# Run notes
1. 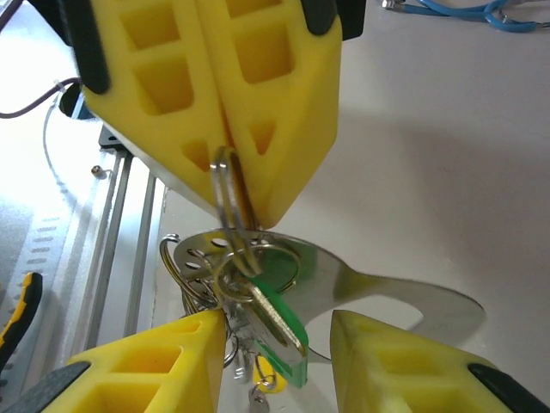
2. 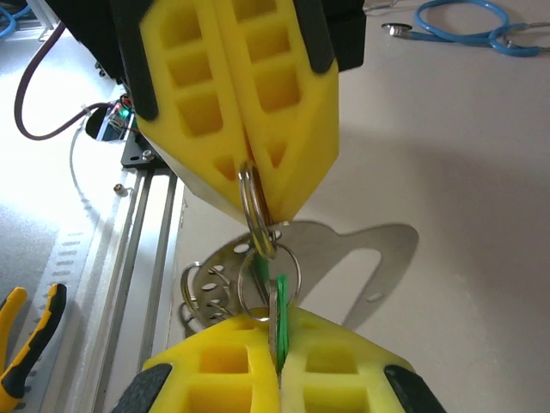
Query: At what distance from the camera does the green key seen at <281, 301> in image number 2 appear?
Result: The depth is 7.5 centimeters.
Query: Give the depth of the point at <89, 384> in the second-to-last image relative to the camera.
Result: Maybe 5.8 centimeters.
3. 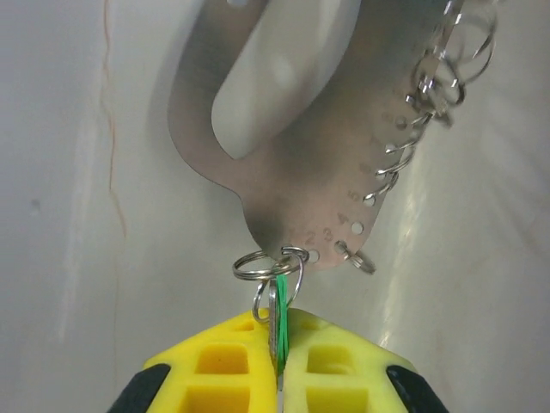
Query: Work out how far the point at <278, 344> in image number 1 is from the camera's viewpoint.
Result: That's 8.8 centimeters.
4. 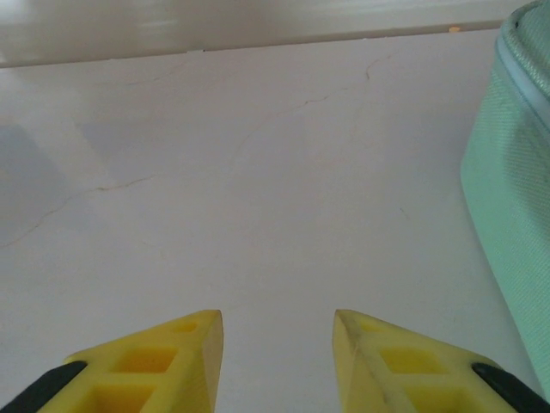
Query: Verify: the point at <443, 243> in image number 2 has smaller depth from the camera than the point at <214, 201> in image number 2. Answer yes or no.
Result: no
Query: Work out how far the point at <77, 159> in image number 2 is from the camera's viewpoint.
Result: About 41.2 centimeters from the camera.
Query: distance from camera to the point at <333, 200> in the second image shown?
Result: Its depth is about 34.4 centimeters.
